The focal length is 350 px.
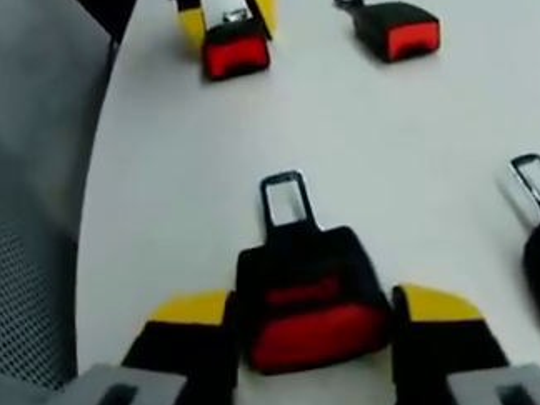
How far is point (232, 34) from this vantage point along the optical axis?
0.806ft

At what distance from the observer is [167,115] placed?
241 millimetres

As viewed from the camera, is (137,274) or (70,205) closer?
(137,274)

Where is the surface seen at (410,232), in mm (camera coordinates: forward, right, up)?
(144, 60, -15)

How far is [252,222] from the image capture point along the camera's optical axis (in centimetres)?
16.6

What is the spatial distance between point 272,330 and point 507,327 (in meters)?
0.09

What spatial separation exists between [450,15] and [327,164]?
232mm

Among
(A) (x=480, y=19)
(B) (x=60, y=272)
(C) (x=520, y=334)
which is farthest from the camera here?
(A) (x=480, y=19)

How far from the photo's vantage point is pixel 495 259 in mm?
125

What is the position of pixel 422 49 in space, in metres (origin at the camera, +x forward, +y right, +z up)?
(0.220, 0.111, 0.109)

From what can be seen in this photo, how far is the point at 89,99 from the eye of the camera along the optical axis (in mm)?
312

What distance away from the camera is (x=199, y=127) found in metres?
0.22

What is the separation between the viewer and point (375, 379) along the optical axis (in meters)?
0.11

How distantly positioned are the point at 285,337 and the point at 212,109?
0.17 m

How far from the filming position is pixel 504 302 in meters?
0.11

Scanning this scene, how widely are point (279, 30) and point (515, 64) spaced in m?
0.21

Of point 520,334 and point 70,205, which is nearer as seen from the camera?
point 520,334

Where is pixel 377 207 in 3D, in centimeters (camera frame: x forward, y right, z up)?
(15.6, 4.9, -0.3)

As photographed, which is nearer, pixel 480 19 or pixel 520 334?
pixel 520 334

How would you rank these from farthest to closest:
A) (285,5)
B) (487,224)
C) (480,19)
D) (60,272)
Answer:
(285,5) → (480,19) → (60,272) → (487,224)

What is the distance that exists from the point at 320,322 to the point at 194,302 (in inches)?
1.54

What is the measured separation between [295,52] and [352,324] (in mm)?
228

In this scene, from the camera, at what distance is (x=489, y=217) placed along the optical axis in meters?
0.14
